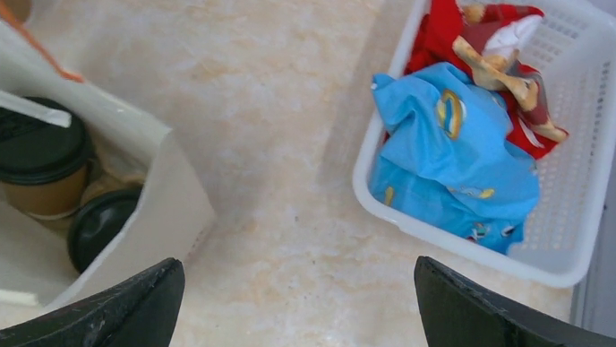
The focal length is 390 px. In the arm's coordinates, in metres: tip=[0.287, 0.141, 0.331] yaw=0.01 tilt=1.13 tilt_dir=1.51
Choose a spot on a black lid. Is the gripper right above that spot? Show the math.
Black lid: at (30, 151)
Spot straight below the gripper: (267, 297)
Gap right in the image ~ -0.209 m
Gap up in the image ~ 0.115 m
Image right, in the arm's axes = (cos(yaw), sin(yaw)) = (cos(0.01), sin(0.01)) = (1.000, 0.010)
Image up, in the arm's axes = (-sin(yaw), cos(yaw)) = (-0.010, 1.000)
Move = gap right * image right + gap up * image up = -0.209 * (1.000, 0.010) + 0.115 * (-0.010, 1.000) = (-0.210, 0.113) m
Goal = tip + move = (0.287, 0.141) + (-0.210, 0.113) = (0.077, 0.254) m
Distance to move = sqrt((-0.210)**2 + 0.113**2) = 0.238 m
Lined up (within 0.02 m)? 0.238 >= 0.02, so no
